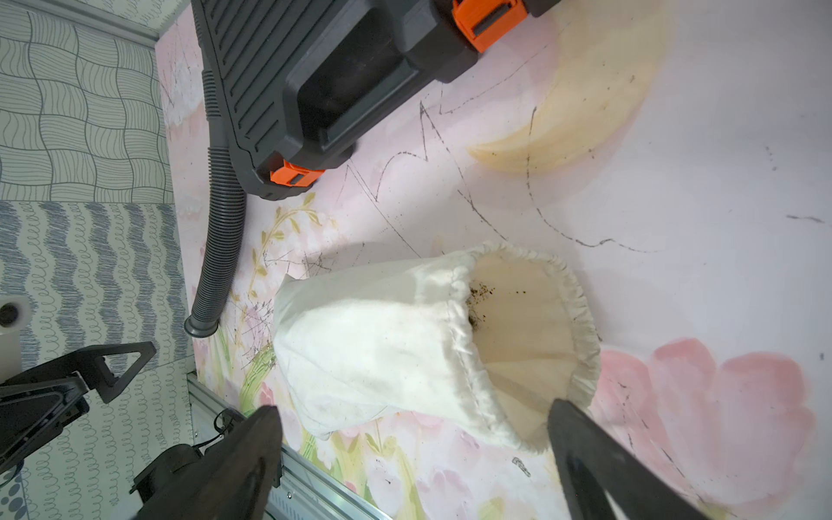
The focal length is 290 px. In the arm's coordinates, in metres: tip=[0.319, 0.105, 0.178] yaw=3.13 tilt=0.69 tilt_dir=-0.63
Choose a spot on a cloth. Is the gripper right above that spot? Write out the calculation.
Cloth: pixel (460, 336)
Spot straight below the gripper: (459, 375)
Gap right in the image ≈ 0.000 m
Gap up in the image ≈ 0.015 m
Image right, in the arm's axes = (cos(yaw), sin(yaw)) = (cos(3.13), sin(3.13)) = (-1.000, 0.012)
Image up, in the arm's axes = (-sin(yaw), cos(yaw)) = (-0.012, -1.000)
Move = gap right × image right + gap up × image up = 0.000 × (-1.000, 0.012) + 0.015 × (-0.012, -1.000) = (0.000, -0.015) m
Goal = tip + move = (0.319, 0.105) + (0.000, -0.015) = (0.319, 0.090) m
Distance to move = √(0.000² + (-0.015)²) = 0.015 m
Lined up (within 0.02 m)? 0.015 < 0.02, so yes
